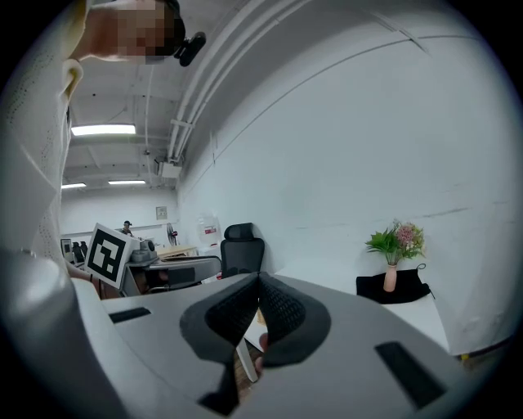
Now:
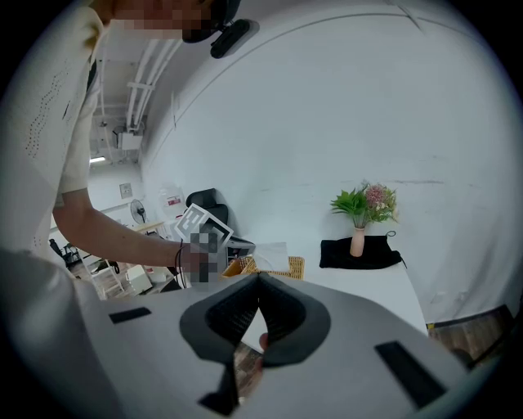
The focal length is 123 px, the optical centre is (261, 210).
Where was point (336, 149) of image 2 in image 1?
[368, 191]
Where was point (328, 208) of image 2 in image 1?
[363, 247]
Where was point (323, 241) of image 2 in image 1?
[358, 278]
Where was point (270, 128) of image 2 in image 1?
[306, 172]
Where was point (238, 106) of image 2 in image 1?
[275, 151]
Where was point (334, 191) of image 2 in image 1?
[368, 232]
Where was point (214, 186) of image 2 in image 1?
[251, 220]
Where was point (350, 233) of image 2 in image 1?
[383, 270]
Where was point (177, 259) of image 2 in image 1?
moved
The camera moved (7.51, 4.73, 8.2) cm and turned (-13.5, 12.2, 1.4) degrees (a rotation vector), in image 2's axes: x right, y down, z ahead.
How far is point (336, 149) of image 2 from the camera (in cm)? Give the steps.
Match in image 1: (368, 191)
Lens distortion: too large to triangulate
Depth ≈ 48.9 cm
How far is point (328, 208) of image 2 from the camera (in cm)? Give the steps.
Match in image 1: (363, 247)
Lens distortion: too large to triangulate
Depth ≈ 57.7 cm
